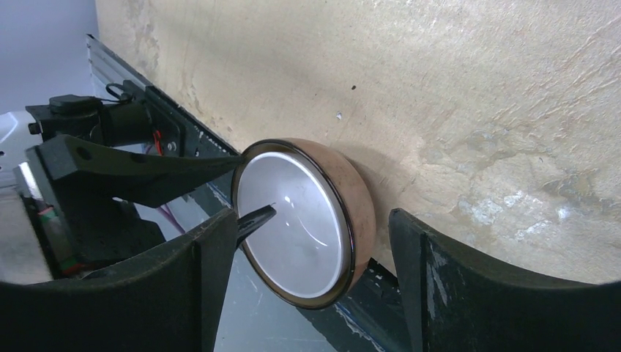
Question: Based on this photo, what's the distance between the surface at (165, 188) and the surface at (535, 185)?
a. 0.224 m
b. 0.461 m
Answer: a

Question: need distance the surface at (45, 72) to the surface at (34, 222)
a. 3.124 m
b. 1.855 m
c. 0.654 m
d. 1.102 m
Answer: c

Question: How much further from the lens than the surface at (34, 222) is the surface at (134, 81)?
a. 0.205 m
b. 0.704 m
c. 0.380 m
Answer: c

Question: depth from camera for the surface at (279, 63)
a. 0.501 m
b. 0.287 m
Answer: b

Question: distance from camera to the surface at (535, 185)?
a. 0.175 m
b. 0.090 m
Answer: a

